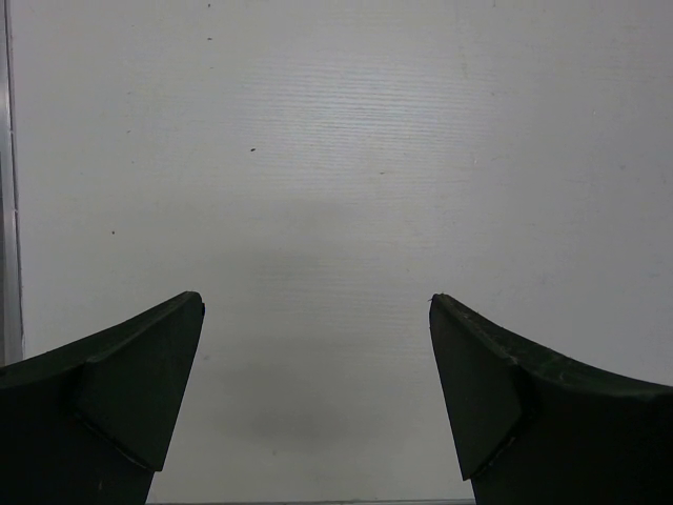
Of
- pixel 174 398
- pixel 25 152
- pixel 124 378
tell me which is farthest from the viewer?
pixel 25 152

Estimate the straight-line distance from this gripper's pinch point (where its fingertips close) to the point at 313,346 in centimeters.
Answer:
21.7

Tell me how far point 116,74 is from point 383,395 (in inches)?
13.82

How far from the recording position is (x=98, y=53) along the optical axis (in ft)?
1.088

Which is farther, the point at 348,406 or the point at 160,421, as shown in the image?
the point at 348,406

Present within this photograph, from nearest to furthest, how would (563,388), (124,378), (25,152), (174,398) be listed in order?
(563,388) < (124,378) < (174,398) < (25,152)

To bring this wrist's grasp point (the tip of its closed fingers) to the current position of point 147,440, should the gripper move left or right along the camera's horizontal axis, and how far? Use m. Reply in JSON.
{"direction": "left", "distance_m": 0.043}

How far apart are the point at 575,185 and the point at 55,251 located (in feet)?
1.471

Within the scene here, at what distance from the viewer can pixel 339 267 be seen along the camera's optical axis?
1.159 ft

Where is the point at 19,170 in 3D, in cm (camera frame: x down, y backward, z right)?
(-7.1, -33.7, -25.5)

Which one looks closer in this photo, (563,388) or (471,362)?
(563,388)

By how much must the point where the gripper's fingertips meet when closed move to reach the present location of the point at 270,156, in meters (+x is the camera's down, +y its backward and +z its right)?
(-0.100, -0.194, -0.043)

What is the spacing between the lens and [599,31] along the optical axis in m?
0.347

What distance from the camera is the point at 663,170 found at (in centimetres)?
35.8

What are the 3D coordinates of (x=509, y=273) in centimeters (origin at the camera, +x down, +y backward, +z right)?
(1.4, -36.0, 15.8)

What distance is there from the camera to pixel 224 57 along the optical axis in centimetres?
33.6

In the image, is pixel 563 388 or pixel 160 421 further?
pixel 160 421

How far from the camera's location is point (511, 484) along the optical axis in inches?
3.26

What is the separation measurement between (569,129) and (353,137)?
187mm

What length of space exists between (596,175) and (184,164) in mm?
353

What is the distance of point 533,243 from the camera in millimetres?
358

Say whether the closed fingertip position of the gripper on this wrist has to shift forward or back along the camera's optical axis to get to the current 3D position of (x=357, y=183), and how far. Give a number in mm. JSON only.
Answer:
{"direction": "forward", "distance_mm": 199}

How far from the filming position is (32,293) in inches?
13.59

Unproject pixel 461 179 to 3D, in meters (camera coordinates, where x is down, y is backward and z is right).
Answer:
(-0.066, -0.352, 0.113)

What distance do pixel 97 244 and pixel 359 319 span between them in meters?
0.230

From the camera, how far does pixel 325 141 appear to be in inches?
13.56

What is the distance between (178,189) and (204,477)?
252 millimetres
